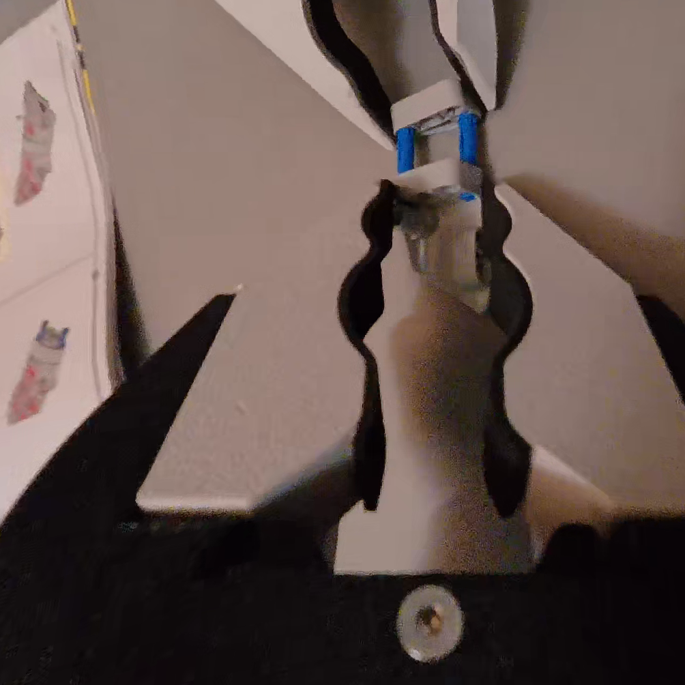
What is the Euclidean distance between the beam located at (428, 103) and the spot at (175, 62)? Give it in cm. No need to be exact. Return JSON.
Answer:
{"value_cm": 11}
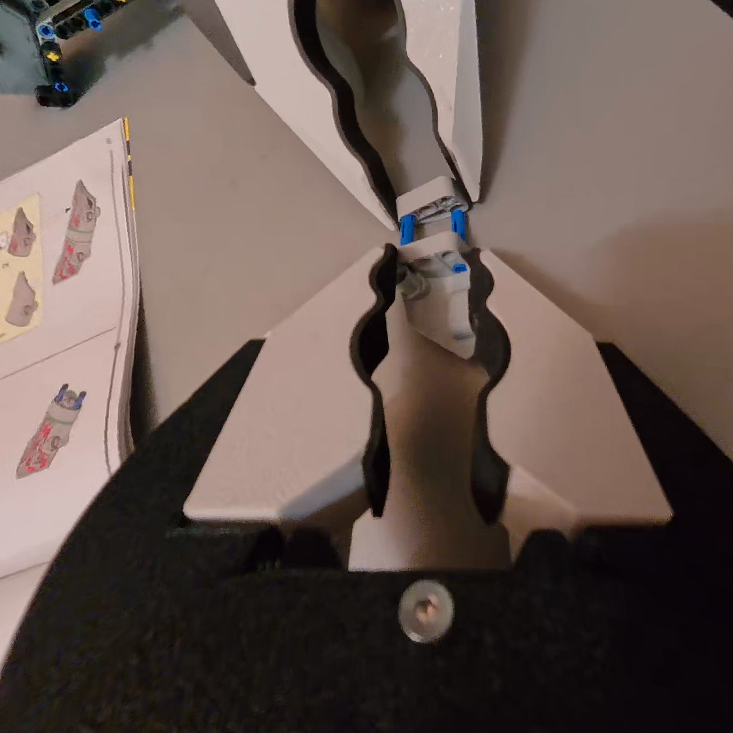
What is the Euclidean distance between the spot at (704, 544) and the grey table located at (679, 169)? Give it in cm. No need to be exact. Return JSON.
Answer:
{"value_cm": 12}
